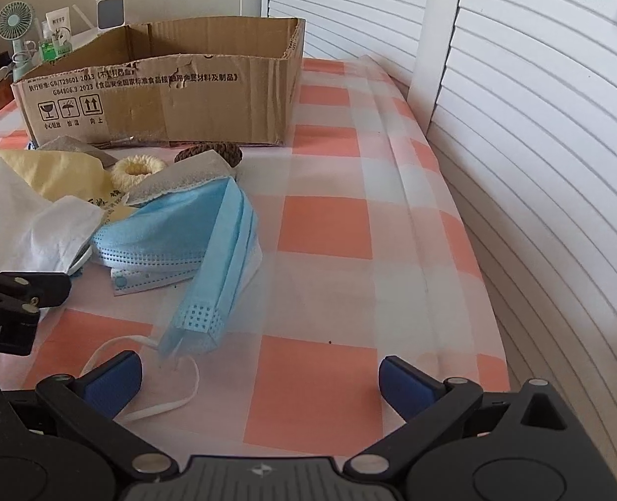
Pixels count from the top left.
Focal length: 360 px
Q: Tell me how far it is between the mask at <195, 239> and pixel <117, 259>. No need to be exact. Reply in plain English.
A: Approximately 2 inches.
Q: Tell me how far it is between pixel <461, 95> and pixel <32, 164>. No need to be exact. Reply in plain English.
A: Approximately 16 inches.
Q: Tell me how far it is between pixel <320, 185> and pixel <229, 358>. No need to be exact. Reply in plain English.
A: Approximately 6 inches.
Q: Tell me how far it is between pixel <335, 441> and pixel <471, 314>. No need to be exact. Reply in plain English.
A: Approximately 4 inches.
